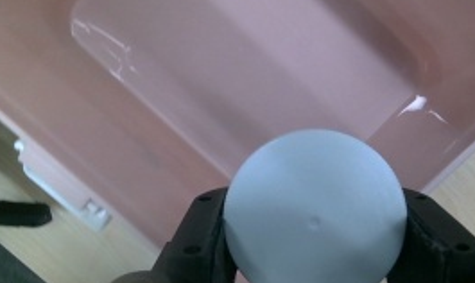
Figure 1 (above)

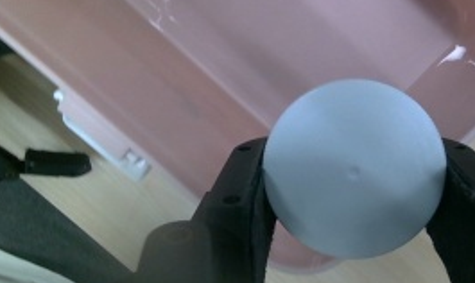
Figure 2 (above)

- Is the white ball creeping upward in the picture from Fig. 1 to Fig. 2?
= yes
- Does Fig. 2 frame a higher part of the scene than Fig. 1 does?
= no
